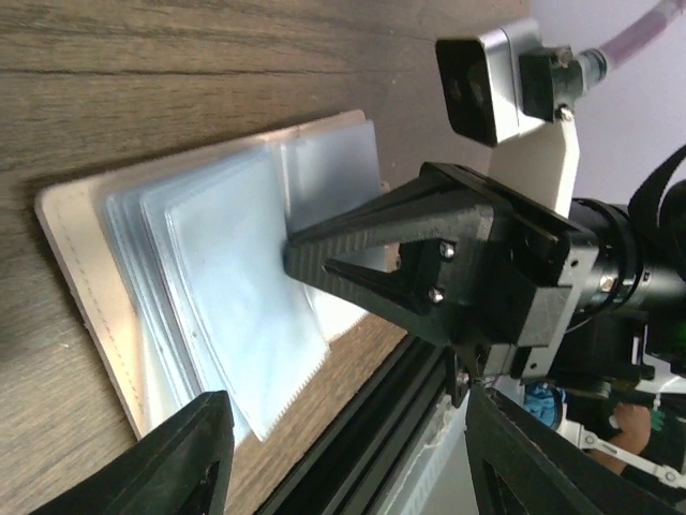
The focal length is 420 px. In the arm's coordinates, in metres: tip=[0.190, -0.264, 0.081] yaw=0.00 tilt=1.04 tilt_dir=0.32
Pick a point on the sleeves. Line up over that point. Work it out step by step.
Sleeves: at (214, 290)
Where the gripper would land: (169, 357)
Error right in the image: about 0.018 m
Error up in the image: about 0.018 m
Image right, in the arm's axes = (cos(yaw), sin(yaw)) = (cos(0.00), sin(0.00)) = (1.000, 0.000)
Image up, in the arm's axes = (-sin(yaw), cos(yaw)) = (0.000, 1.000)
Move = error right * image right + error up * image up = 0.018 * (1.000, 0.000) + 0.018 * (0.000, 1.000) = (0.018, 0.018) m
Goal = tip + move = (0.190, -0.264) + (0.018, 0.018) = (0.208, -0.246) m
Distance to move = sqrt(0.018^2 + 0.018^2) = 0.025 m
Lined up already (within 0.02 m)? 0.025 >= 0.02, so no
